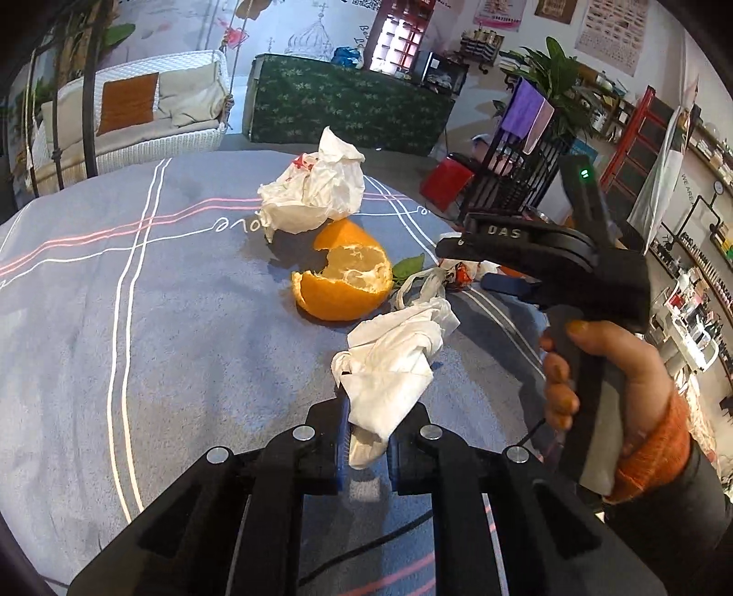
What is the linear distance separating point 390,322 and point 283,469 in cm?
10.2

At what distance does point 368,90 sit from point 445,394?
2483mm

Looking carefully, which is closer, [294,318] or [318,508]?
[318,508]

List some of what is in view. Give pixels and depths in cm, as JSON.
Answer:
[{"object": "bench", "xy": [137, 321], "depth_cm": 15.4}, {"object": "orange peel", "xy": [339, 293], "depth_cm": 18.8}, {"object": "tissue", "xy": [393, 366], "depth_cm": 12.0}]

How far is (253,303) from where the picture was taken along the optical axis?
0.198 m

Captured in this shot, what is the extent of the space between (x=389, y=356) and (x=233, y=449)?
9.3 centimetres

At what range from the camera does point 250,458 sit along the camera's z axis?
0.234 feet

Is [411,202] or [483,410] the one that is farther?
[411,202]

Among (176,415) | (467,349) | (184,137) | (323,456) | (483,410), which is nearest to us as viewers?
(323,456)

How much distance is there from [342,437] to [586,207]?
18.3 centimetres

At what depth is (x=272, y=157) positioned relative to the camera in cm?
37.6

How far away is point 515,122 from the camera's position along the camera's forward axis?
108.5 centimetres

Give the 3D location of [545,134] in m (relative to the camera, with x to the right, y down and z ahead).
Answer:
(1.131, -1.113, 1.271)

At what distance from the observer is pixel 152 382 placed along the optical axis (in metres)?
0.131

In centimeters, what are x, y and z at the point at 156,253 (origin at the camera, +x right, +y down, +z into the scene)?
(-19.3, -5.0, 20.1)

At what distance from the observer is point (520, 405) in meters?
0.183

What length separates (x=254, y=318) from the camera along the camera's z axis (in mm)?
189

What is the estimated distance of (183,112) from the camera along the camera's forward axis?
2.865ft
